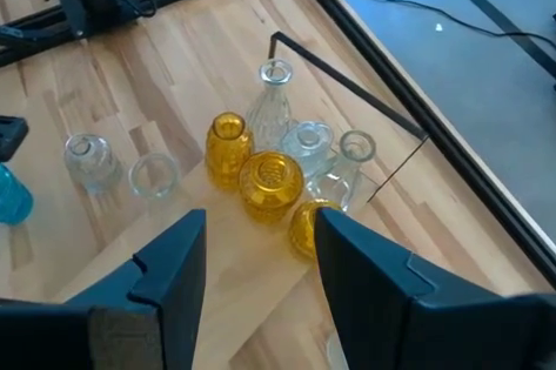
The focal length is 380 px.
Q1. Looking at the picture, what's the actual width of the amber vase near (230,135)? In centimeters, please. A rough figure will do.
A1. 5 cm

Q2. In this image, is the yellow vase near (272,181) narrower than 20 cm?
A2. yep

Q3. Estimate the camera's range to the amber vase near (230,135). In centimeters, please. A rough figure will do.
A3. 42 cm

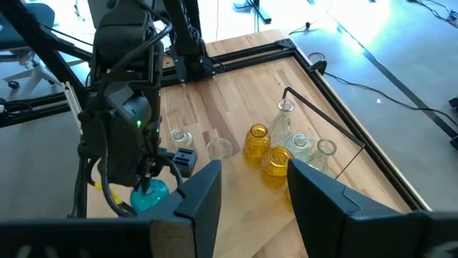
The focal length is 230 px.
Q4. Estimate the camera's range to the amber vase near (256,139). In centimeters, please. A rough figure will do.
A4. 49 cm

